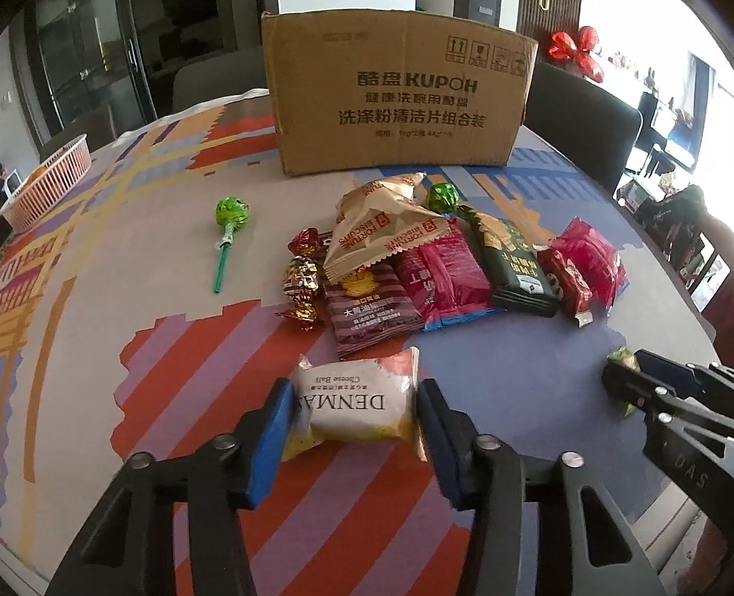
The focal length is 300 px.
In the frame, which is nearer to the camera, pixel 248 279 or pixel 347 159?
pixel 248 279

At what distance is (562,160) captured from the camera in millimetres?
322

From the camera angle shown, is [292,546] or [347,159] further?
[347,159]

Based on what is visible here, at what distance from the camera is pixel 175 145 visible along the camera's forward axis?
349 mm

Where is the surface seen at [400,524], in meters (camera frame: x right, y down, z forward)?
(0.016, 0.096, 0.100)

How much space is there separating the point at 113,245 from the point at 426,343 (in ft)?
0.951

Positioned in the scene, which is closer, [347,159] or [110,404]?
[110,404]

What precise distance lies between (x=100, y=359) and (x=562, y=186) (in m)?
0.460

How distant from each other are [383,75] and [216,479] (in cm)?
25.8

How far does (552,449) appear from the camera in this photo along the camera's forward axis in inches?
4.59

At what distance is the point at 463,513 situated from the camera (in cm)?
10.2

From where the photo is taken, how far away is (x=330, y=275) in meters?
0.158

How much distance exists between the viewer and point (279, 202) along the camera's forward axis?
0.230 m

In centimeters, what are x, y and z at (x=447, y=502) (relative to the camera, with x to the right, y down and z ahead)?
(3.6, 8.9, 10.5)

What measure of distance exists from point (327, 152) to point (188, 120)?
440 millimetres

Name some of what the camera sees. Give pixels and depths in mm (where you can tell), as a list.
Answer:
- green lollipop (229, 223): 196 mm
- Kupoh cardboard box (392, 90): 198 mm
- pink slatted basket (49, 180)

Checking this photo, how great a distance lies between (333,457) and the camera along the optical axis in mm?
119

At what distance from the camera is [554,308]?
0.161m
